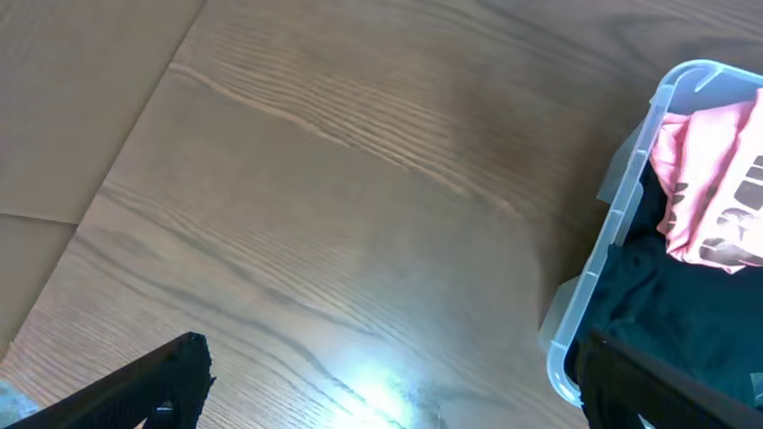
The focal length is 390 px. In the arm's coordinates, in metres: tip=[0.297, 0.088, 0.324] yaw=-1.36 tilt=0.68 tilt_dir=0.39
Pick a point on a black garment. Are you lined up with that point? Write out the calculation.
Black garment: pixel (676, 308)
Where the gripper would land, going straight down: (425, 310)
Offset right in the picture ≈ 0.185 m
Offset up in the picture ≈ 0.008 m
Picture right, in the arm's axes = (cos(yaw), sin(yaw)) = (cos(-1.36), sin(-1.36)) = (0.209, -0.978)
Picture up, in the arm's axes = (-sin(yaw), cos(yaw)) = (0.978, 0.209)
Move = offset right × picture right + offset up × picture up = 0.185 × (0.209, -0.978) + 0.008 × (0.978, 0.209) = (0.046, -0.179) m
Goal = tip + move = (0.297, 0.088) + (0.046, -0.179) = (0.343, -0.091) m
Length of the move = √(0.046² + (-0.179)²) = 0.185 m
Lined up (within 0.02 m)? 0.185 ≥ 0.02, so no
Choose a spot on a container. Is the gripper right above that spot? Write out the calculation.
Container: pixel (703, 85)
Where the gripper would land, going straight down: (425, 310)
Offset right in the picture ≈ 0.233 m
Offset up in the picture ≈ 0.184 m
Picture right, in the arm's axes = (cos(yaw), sin(yaw)) = (cos(-1.36), sin(-1.36)) = (0.209, -0.978)
Picture up, in the arm's axes = (-sin(yaw), cos(yaw)) = (0.978, 0.209)
Move = offset right × picture right + offset up × picture up = 0.233 × (0.209, -0.978) + 0.184 × (0.978, 0.209) = (0.229, -0.189) m
Goal = tip + move = (0.297, 0.088) + (0.229, -0.189) = (0.526, -0.101) m
Length of the move = √(0.229² + (-0.189)²) = 0.297 m
Lined up (within 0.02 m)? 0.297 ≥ 0.02, so no
